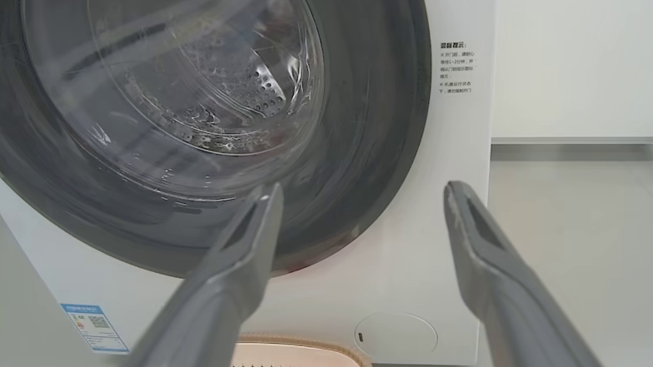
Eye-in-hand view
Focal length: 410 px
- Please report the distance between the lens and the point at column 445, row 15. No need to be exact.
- 342 mm
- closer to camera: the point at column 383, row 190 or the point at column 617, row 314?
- The point at column 383, row 190
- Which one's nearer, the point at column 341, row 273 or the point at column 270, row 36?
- The point at column 270, row 36
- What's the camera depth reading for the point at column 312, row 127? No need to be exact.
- 424 mm
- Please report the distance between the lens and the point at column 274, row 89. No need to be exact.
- 451 mm
